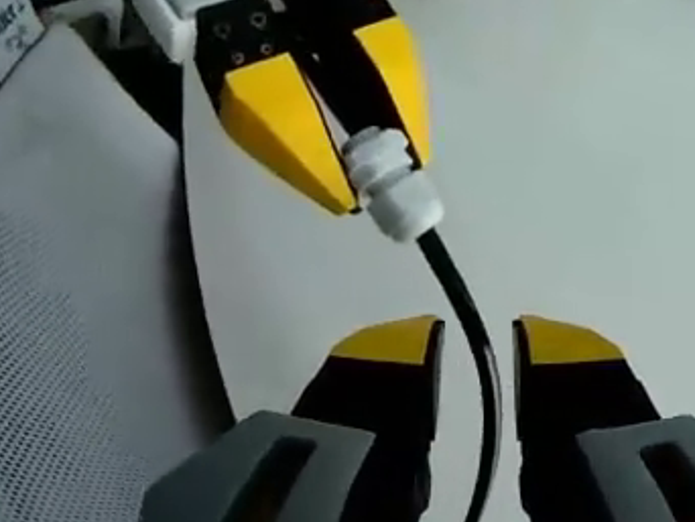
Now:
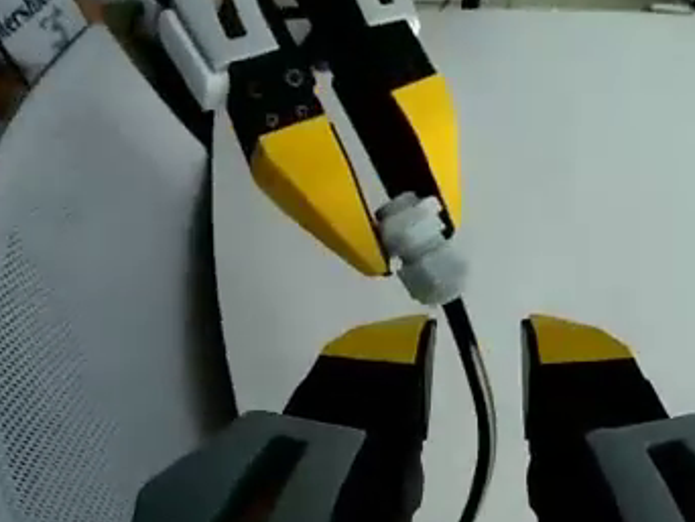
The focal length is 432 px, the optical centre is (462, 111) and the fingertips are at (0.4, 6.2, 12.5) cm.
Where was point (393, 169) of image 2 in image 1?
[357, 105]
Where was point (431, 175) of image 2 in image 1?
[395, 109]
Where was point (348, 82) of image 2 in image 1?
[311, 25]
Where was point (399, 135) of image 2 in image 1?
[362, 70]
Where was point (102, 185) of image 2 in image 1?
[76, 184]
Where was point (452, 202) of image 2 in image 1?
[418, 136]
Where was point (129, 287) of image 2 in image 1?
[109, 287]
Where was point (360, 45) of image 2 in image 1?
out of view
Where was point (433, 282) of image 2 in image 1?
[399, 211]
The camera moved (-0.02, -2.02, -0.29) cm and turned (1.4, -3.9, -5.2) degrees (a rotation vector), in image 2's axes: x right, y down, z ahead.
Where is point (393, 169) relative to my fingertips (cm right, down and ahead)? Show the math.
Same point in image 1: (357, 105)
Lens distortion: small
Corrected for the turn = (357, 105) rotated by (-1.4, 3.9, 5.2) degrees = (388, 108)
Shift in y = 108 - 169 = -61 px
Pixels from centre = 108 - 111 = -3 px
Depth = (focal length * move down - pixels from centre * move ahead) / shift = (432 * (-2.02) - (-3) * (-0.29)) / (-61) = (-872.64 - 0.87) / (-61) = -873.51 / (-61) = 14.3 cm
Right of the camera = (x - centre x) * depth / focal length = (393 - 462) * 14.3 / 432 = -2.3 cm
Down from the camera = (y - centre y) * depth / focal length = (169 - 111) * 14.3 / 432 = 1.9 cm
Offset = (right, down, depth) - fingertips = (-2.3, 1.9, 14.3) - (0.4, 6.2, 12.5) = (-2.7, -4.3, 1.8) cm
Between the fingers? no
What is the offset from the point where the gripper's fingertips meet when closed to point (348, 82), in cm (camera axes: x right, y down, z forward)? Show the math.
Same point in image 1: (311, 25)
Lens distortion: too large to triangulate
Depth by eye ≈ 14.7 cm
Right of the camera = (x - centre x) * depth / focal length = (348 - 462) * 14.7 / 432 = -3.9 cm
Down from the camera = (y - centre y) * depth / focal length = (82 - 111) * 14.7 / 432 = -1.0 cm
Offset = (right, down, depth) - fingertips = (-3.9, -1.0, 14.7) - (0.4, 6.2, 12.5) = (-4.3, -7.2, 2.2) cm
Between the fingers? no
